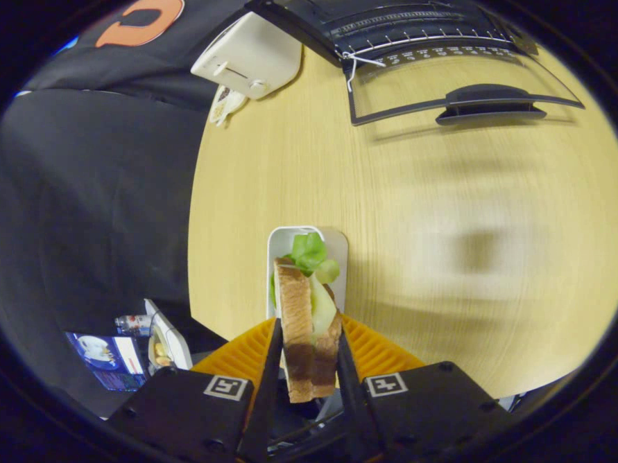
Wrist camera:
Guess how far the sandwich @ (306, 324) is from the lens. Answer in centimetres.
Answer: Looks like 10.9 centimetres.
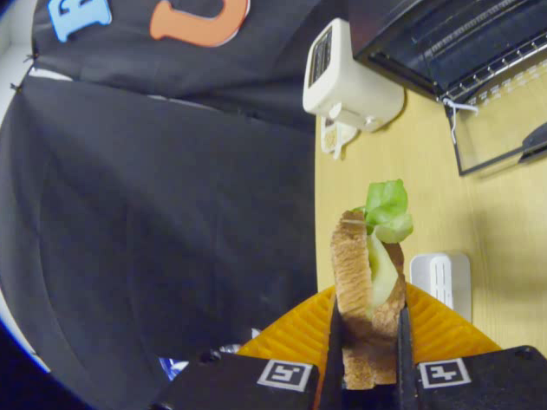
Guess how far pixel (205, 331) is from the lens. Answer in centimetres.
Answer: Looks like 85.5 centimetres.
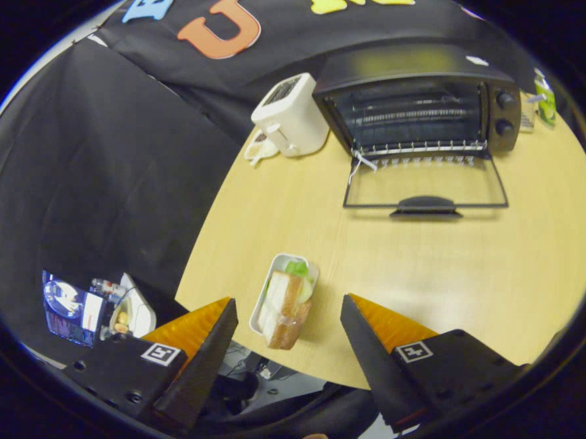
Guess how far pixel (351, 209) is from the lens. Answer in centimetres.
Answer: Looks like 36.8 centimetres.
